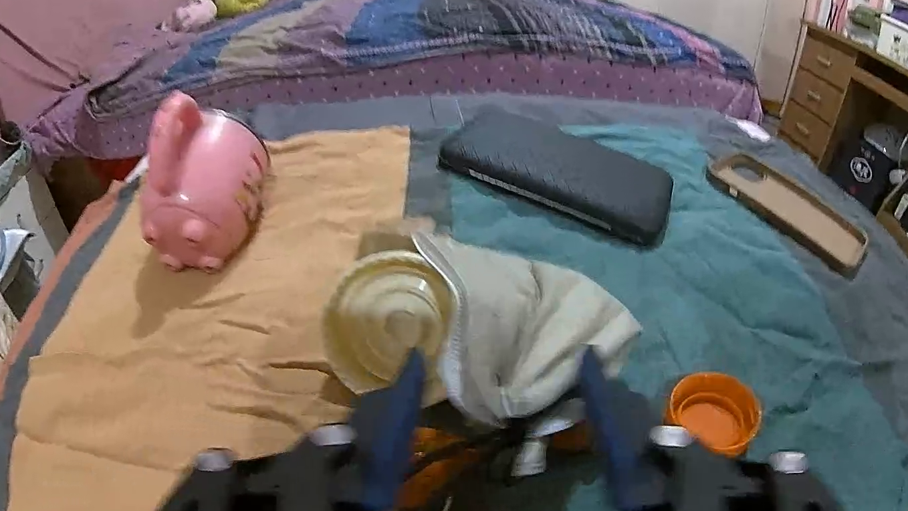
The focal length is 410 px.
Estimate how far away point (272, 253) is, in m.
0.206
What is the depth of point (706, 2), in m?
1.827
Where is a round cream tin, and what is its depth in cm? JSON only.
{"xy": [386, 318], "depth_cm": 15.4}
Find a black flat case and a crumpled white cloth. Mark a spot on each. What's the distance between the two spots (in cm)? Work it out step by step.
Black flat case: at (559, 175), depth ≈ 25.5 cm
Crumpled white cloth: at (534, 313), depth ≈ 13.9 cm
Offset in the image plane ≈ 7.5 cm
Depth offset = 25.5 - 13.9 = 11.6 cm
Straight-line distance = sqrt(offset in the image plane^2 + depth offset^2) = sqrt(7.5^2 + 11.6^2) = 13.8 cm
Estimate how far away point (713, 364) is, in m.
0.170
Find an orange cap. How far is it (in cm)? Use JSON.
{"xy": [713, 413], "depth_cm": 14.6}
